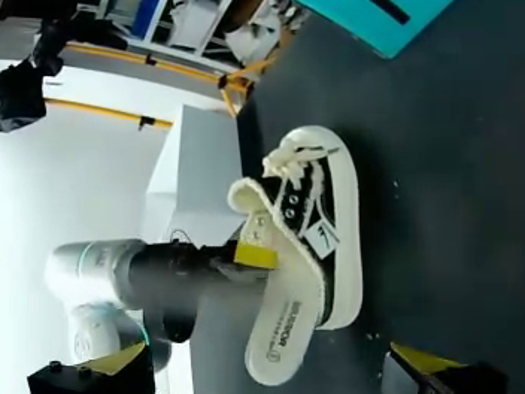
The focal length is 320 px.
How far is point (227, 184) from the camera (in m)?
0.614
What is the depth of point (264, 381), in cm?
27.0
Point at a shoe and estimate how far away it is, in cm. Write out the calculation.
Pixel: (306, 188)
Endpoints: (272, 152), (362, 281)
Span in the image = sqrt((362 - 272)**2 + (281 - 152)**2) = 157 px
Physical span ~ 17.5 cm
Depth = focal length * physical span / span in the image = 320 * 17.5 / 157 = 35.7 cm
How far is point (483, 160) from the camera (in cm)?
22.1
